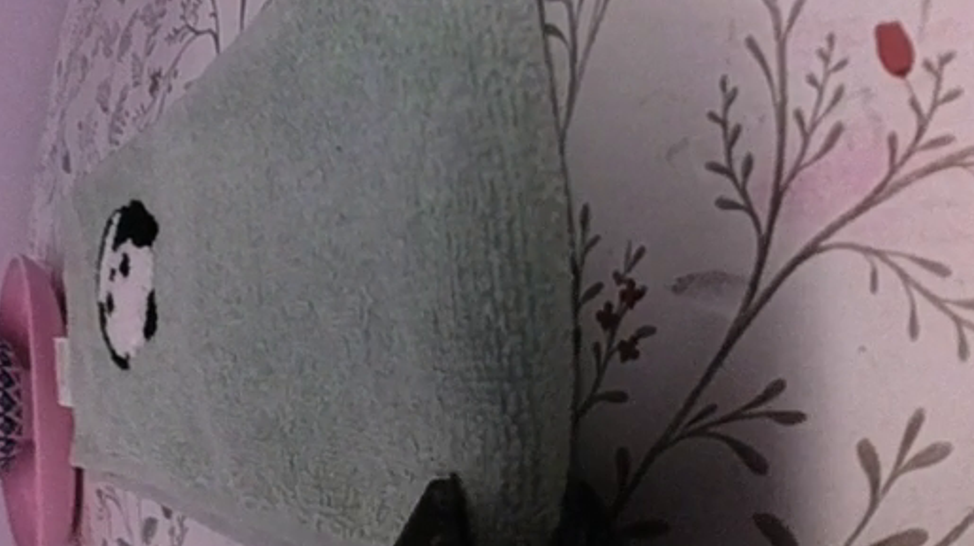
Question: right of the claw: the black-and-white panda motif?
Answer: Nope

Question: How should the jaws travel relative to themselves to get to the towel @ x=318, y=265? Roughly is fine.
Answer: 40mm left, then 16mm up, then 46mm forward

Question: By how much should the gripper move forward to bring its tips level with the black-and-white panda motif? Roughly is fine.
Answer: 108mm

